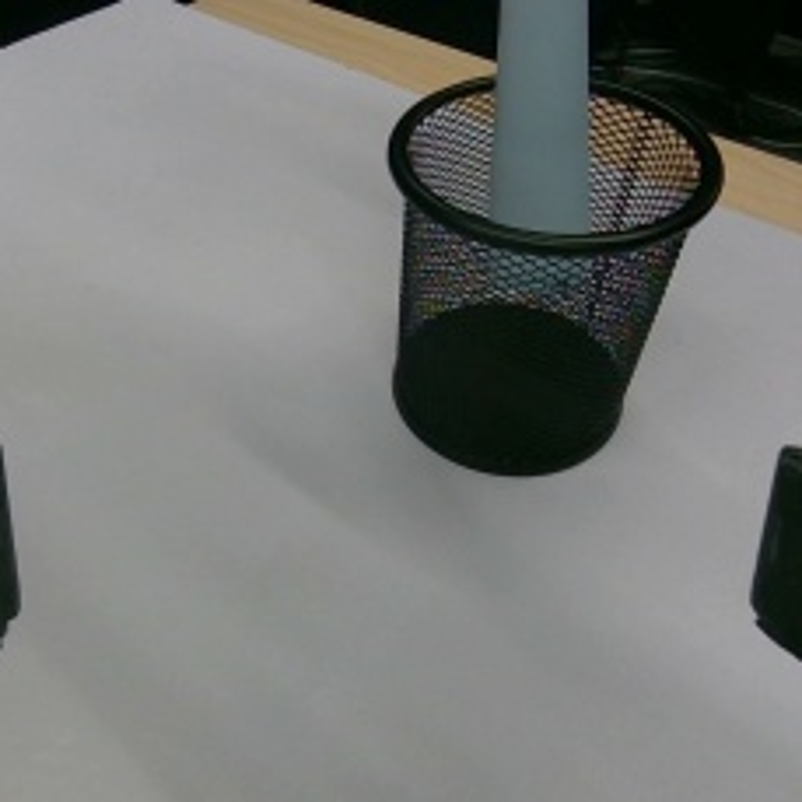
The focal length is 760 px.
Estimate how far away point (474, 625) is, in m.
0.226
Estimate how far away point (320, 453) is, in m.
0.271
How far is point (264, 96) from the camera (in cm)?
44.1
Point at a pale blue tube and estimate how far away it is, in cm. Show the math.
Pixel: (541, 159)
Opposite edges: (499, 117), (586, 117)
Size in the image = 586 - 499 = 87 px
Real size ~ 2.5 cm
Depth = focal length * real size / size in the image = 760 * 2.5 / 87 = 21.8 cm
